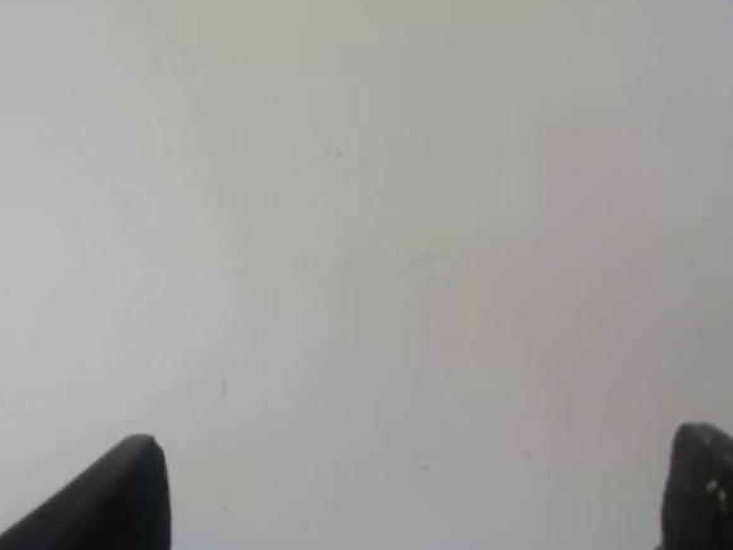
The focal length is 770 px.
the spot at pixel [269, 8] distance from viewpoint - 365 millimetres
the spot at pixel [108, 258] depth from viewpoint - 367 millimetres
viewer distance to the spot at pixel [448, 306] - 362 millimetres
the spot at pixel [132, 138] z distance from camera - 367 millimetres
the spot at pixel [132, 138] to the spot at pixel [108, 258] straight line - 58 millimetres
